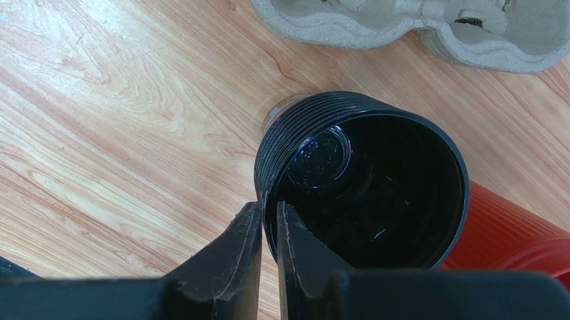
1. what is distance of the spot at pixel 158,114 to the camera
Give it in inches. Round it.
11 inches
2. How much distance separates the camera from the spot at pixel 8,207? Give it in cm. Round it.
28 centimeters
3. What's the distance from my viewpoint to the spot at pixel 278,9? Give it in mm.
213 millimeters
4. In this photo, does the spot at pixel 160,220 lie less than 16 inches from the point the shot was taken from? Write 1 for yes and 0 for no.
1
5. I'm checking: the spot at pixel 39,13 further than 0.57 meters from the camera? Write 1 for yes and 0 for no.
0
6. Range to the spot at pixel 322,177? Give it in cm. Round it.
24 centimeters
